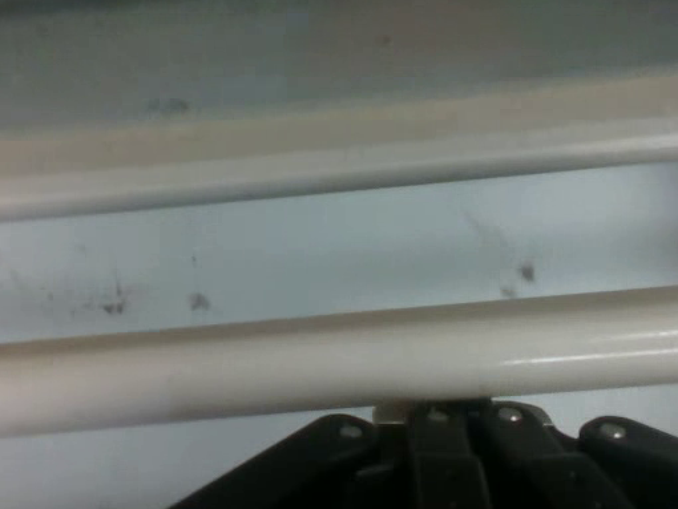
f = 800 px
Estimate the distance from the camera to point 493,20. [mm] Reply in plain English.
From the viewpoint of this photo, point 493,20 is 372 mm away.

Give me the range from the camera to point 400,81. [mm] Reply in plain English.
The scene depth at point 400,81 is 366 mm.

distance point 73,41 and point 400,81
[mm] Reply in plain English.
Point 73,41 and point 400,81 sit about 152 mm from each other.

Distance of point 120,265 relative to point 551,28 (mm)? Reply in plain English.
The real-world distance between point 551,28 and point 120,265 is approximately 219 mm.

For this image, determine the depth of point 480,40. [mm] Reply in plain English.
As far as I can tell, point 480,40 is 370 mm from the camera.

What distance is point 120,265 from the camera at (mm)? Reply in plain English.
The scene depth at point 120,265 is 341 mm.

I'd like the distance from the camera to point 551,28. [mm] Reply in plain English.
The distance from the camera to point 551,28 is 369 mm.

